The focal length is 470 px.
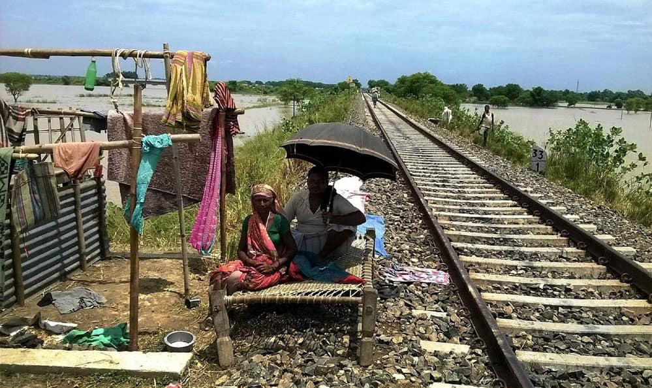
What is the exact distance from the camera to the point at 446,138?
16.8 m

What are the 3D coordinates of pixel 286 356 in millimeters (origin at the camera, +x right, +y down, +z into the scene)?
(-280, 1166, 3363)

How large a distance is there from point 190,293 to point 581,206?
20.5ft

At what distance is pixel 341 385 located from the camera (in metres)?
3.05

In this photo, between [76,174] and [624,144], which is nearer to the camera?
[76,174]

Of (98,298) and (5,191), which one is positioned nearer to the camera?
(5,191)

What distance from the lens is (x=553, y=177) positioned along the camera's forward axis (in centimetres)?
999

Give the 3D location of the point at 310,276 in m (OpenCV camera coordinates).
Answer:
(-0.13, 0.69, 3.90)

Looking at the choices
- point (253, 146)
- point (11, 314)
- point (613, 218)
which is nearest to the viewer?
point (11, 314)

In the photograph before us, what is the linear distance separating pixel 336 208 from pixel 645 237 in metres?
4.69

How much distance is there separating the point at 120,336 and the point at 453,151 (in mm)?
10375

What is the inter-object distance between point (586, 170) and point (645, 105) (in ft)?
212

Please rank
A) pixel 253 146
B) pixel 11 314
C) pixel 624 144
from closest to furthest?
1. pixel 11 314
2. pixel 624 144
3. pixel 253 146

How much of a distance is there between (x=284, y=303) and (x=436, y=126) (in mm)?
19896

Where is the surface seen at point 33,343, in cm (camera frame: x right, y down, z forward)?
(-223, 114, 358)

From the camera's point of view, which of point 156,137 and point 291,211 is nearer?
point 156,137

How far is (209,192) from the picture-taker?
15.0 feet

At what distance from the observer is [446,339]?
11.9 ft

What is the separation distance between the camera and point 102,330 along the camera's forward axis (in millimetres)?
3781

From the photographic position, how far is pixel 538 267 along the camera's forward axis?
5027 mm

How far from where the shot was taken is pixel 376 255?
521cm

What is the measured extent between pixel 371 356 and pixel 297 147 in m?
2.06

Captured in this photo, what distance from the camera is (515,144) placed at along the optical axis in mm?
13898
